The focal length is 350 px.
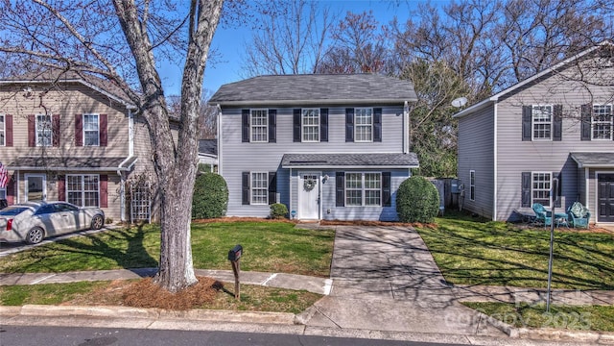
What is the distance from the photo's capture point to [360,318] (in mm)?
6328

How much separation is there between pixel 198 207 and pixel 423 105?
19837mm

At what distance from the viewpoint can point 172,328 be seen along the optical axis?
235 inches

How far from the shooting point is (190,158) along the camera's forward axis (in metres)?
7.16

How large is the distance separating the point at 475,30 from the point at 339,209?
24.9m

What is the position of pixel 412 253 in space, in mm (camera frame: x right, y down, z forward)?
(3202, 2442, 10695)

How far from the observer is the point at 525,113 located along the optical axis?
15.8 metres

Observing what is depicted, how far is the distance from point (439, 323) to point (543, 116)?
44.4 ft

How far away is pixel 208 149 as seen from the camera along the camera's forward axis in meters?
27.2

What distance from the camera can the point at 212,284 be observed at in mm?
7477

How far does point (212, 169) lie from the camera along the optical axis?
25703 millimetres

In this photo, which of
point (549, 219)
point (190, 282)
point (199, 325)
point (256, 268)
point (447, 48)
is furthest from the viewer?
point (447, 48)

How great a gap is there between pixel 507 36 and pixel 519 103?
15262 mm

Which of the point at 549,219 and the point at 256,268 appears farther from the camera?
the point at 549,219

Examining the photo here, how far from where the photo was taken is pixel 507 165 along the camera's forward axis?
1594 cm

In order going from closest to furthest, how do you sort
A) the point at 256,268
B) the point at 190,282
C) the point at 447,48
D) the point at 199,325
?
the point at 199,325 < the point at 190,282 < the point at 256,268 < the point at 447,48

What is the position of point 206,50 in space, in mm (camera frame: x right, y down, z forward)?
(-2068, -2523, 7238)

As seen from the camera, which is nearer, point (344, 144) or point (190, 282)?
point (190, 282)

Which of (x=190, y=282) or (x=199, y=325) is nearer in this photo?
(x=199, y=325)

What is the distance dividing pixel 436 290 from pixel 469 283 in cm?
102

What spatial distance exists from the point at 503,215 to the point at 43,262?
687 inches

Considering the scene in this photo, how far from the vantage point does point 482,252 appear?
1059cm

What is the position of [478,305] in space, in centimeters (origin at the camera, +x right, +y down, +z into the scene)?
(333, 256, 682)
